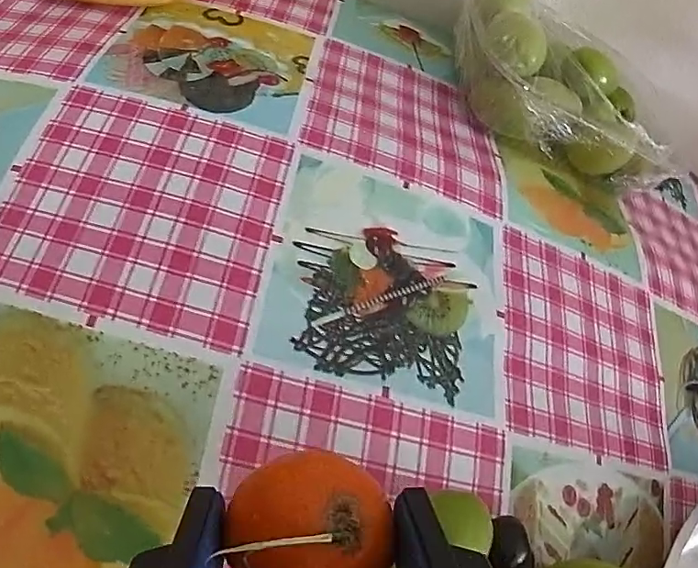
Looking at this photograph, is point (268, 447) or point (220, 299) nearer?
point (268, 447)

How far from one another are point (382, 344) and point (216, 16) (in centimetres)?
25.0

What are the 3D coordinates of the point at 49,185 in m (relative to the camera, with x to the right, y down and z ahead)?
(-0.136, -0.049, 0.230)

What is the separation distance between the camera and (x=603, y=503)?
0.820ft

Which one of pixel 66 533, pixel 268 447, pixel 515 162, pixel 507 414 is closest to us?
pixel 66 533

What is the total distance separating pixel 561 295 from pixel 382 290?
0.117m

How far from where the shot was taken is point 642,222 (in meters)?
0.400

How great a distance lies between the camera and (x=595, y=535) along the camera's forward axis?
0.239m

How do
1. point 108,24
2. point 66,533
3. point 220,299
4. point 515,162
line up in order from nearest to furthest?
1. point 66,533
2. point 220,299
3. point 108,24
4. point 515,162

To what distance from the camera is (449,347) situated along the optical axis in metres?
0.263

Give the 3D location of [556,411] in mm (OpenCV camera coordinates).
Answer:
(106, 62, 267)

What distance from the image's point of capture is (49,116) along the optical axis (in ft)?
0.816

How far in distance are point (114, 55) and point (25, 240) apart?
0.445 ft

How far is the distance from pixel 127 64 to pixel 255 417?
211 mm

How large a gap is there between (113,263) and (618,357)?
27.7cm

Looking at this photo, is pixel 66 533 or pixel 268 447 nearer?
pixel 66 533

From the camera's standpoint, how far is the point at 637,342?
0.321 m

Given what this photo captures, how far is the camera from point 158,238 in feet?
0.773

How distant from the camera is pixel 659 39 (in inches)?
16.08

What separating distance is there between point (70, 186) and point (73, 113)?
0.162 feet

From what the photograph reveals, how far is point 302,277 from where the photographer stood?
0.253 m

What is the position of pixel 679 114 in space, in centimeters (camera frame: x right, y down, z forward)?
(31.5, -17.1, 45.7)

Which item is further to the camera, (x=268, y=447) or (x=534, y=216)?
(x=534, y=216)
